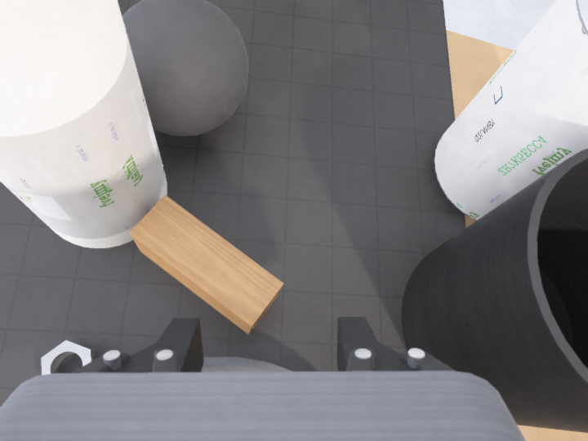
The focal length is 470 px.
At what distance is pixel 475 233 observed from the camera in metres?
0.179

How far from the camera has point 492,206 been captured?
0.766 ft

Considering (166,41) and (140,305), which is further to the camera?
(140,305)

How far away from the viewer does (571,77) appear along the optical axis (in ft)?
0.528

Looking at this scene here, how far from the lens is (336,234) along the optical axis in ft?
0.795

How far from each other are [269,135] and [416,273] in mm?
105

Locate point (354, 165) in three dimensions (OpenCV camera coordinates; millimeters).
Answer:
(33, -30, 257)

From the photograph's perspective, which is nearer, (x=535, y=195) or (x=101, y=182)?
(x=535, y=195)

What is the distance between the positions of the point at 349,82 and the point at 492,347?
174mm

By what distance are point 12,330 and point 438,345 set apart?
0.183m

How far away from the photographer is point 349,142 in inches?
10.31

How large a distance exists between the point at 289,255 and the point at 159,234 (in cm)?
6.6

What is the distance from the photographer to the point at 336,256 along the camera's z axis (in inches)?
9.38

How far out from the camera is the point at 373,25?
293 mm

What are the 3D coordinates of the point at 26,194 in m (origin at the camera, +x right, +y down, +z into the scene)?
(-0.094, -0.009, 0.166)

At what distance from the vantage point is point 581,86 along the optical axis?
0.159 m

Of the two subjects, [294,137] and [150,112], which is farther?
[294,137]
